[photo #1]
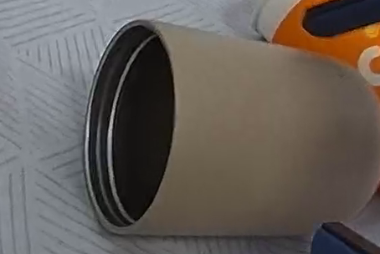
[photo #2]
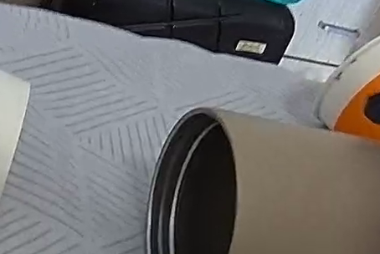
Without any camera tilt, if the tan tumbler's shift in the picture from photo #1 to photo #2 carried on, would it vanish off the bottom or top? Bottom.
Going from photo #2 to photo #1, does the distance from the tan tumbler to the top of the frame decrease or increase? Decrease.
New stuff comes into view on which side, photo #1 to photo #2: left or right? Left.
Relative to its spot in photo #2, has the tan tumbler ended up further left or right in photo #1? Left.
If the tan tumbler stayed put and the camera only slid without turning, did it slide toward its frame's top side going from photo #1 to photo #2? Yes.
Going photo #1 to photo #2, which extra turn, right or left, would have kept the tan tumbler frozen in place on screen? Right.
